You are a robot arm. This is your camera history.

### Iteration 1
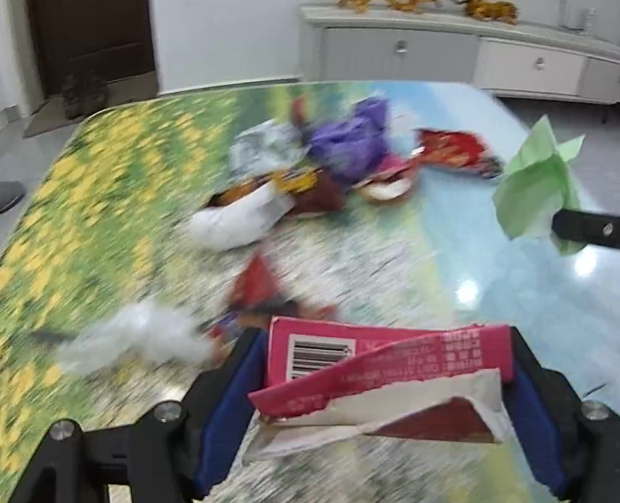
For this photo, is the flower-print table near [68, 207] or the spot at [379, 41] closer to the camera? the flower-print table near [68, 207]
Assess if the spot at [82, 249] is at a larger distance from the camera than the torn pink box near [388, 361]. yes
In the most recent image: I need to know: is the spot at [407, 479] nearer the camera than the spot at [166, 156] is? yes
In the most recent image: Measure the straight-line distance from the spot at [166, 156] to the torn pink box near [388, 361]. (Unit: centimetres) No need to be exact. ~37 centimetres

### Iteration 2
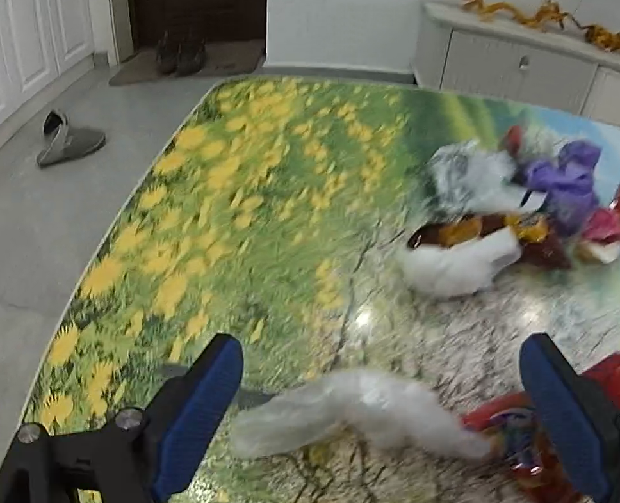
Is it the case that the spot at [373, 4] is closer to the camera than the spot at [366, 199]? no
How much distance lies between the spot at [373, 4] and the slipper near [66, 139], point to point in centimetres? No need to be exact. ~122 centimetres
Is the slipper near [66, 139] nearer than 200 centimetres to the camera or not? yes
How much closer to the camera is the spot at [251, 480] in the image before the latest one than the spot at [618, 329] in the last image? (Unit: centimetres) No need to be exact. 3 centimetres
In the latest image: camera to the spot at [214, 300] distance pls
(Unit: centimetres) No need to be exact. ~23 centimetres

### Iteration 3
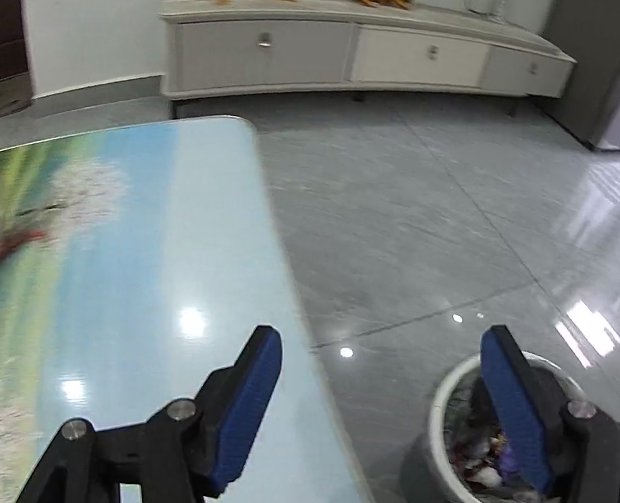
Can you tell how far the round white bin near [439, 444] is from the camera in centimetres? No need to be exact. ~39 centimetres
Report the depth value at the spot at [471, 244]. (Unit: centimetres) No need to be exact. ~100 centimetres
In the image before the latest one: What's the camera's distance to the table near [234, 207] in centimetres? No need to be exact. ~29 centimetres
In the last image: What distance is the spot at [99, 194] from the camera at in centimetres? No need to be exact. ~34 centimetres
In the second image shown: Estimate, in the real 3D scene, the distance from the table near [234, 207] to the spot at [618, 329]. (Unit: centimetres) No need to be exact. ~28 centimetres
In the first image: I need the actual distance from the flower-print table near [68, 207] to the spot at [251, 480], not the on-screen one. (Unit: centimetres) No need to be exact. ~30 centimetres
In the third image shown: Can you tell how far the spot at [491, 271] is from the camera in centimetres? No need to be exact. ~94 centimetres
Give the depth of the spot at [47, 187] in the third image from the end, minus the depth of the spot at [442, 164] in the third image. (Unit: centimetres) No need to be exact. -89 centimetres
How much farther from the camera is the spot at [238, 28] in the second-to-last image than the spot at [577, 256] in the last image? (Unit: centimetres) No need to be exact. 90 centimetres
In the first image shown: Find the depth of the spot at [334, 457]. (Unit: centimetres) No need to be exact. ~18 centimetres
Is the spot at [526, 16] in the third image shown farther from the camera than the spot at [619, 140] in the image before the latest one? yes
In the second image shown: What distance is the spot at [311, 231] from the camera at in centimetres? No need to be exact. ~27 centimetres
